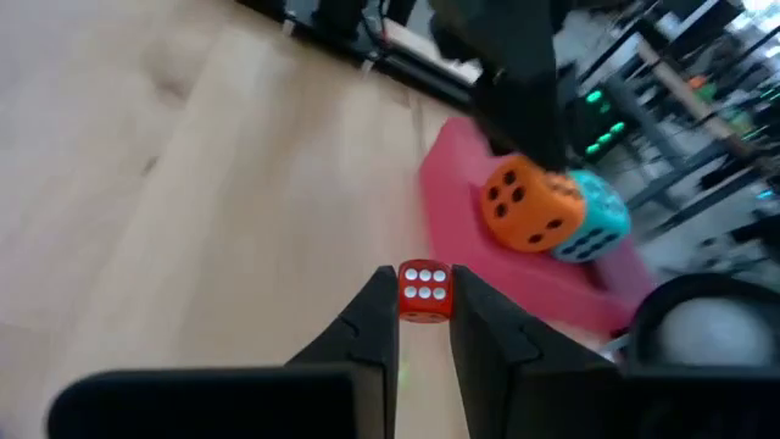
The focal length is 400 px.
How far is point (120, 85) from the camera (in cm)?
30.5
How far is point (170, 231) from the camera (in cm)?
25.6
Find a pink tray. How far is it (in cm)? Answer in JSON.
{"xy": [586, 294], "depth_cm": 34.9}
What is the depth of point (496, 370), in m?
0.068
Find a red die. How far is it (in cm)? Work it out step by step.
Location: (423, 273)
Edges: (425, 260), (425, 322)
Size in the image = 322 - 260 = 62 px
Actual size ≈ 1.6 cm
Depth = focal length · actual size / size in the image = 400 · 1.6 / 62 = 10.3 cm
